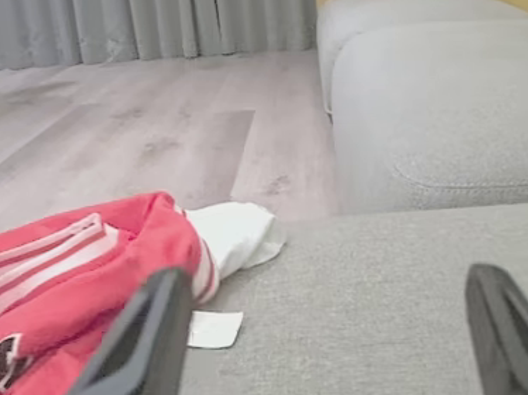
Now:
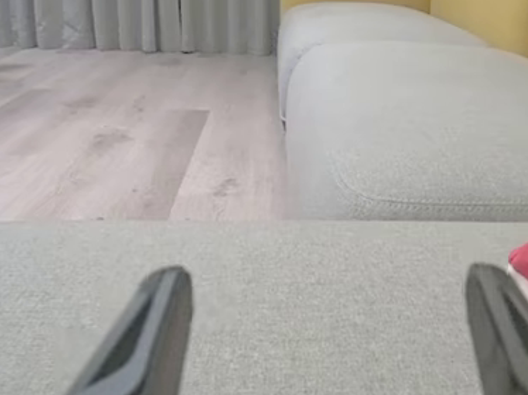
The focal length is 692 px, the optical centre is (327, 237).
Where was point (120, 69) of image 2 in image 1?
[164, 77]
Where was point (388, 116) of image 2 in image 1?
[438, 99]
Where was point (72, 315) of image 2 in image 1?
hidden
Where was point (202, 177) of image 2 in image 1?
[253, 177]
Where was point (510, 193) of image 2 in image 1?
out of view
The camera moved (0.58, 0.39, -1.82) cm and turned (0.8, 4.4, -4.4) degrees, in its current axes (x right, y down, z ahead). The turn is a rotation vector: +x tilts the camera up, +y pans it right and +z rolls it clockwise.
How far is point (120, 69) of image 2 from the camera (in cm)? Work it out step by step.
In image 1: (164, 77)
Lens distortion: small
Without the rotation = (164, 77) rotated by (-0.8, -4.4, 4.4) degrees = (120, 70)
Shift in y = 70 - 69 = 1 px, too small to triangulate
Estimated depth ~ 315.3 cm
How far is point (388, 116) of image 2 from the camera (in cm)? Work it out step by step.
In image 1: (438, 99)
Lens distortion: small
Without the rotation = (438, 99) rotated by (-0.8, -4.4, 4.4) degrees = (394, 117)
Shift in x = 394 - 388 = 6 px, too small to triangulate
Estimated depth ~ 90.9 cm
